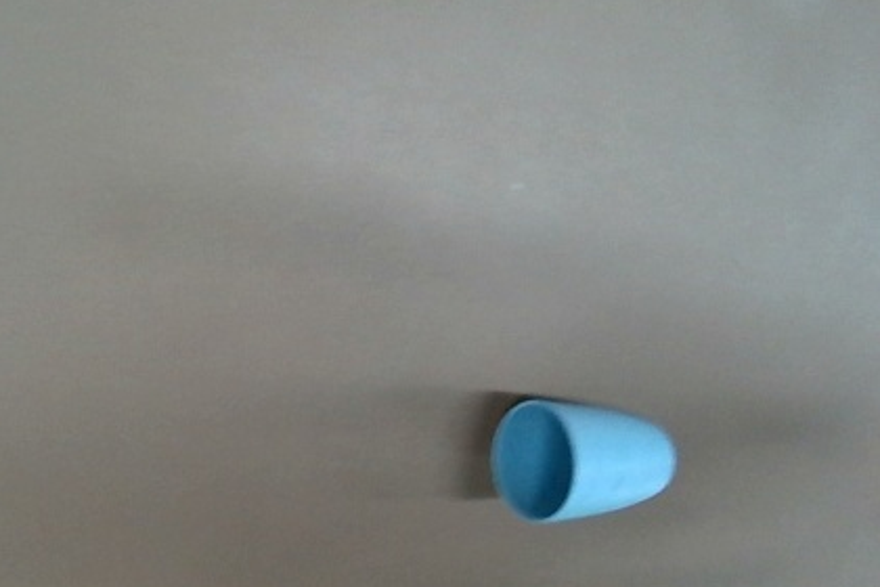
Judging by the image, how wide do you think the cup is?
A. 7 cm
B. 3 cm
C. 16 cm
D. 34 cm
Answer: A. 7 cm
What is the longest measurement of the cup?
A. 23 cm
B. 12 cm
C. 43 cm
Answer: B. 12 cm
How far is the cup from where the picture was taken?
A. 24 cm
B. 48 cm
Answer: B. 48 cm
